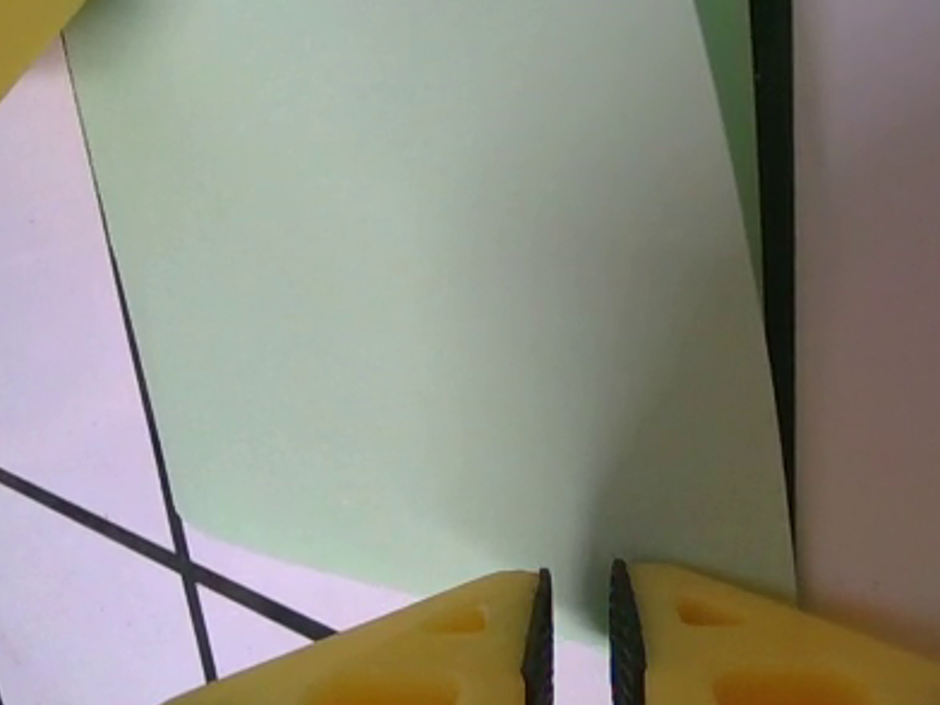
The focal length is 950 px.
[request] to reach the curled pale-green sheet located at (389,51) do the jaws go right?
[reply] no
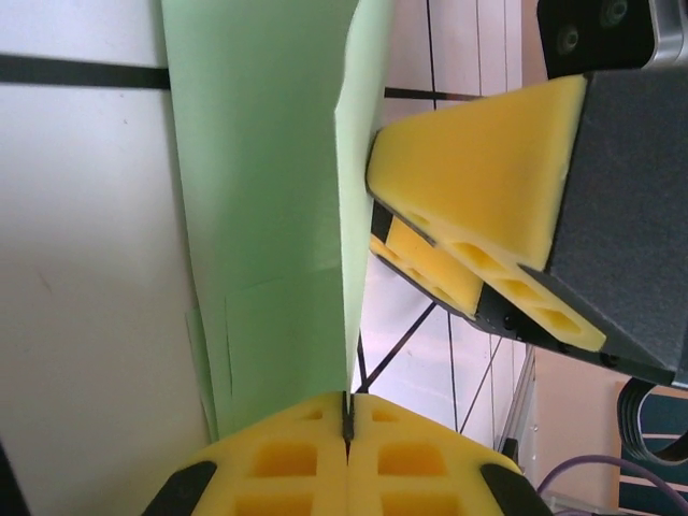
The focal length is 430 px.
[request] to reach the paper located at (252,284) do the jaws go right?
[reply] no
